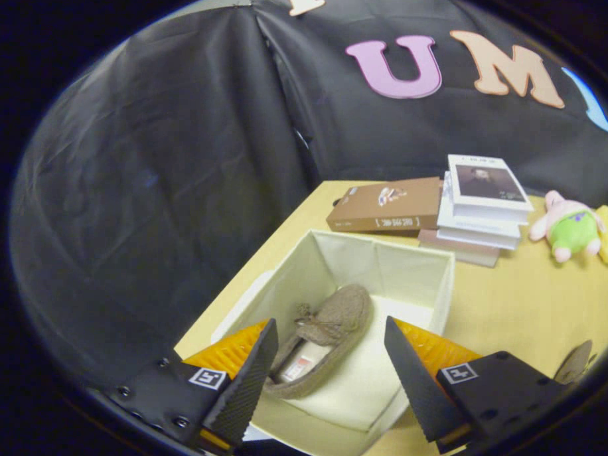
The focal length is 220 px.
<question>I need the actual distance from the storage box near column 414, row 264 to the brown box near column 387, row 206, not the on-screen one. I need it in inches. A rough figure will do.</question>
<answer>~10 inches</answer>
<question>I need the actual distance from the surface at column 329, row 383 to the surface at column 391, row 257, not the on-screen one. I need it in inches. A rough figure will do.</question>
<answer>~9 inches</answer>
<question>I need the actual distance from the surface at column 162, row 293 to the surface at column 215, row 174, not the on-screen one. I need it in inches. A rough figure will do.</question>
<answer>~18 inches</answer>
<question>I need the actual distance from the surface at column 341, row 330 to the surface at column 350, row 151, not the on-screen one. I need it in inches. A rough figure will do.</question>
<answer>~31 inches</answer>
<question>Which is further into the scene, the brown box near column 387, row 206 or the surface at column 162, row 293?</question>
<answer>the surface at column 162, row 293</answer>
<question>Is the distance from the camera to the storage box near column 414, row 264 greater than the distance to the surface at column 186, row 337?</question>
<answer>no</answer>
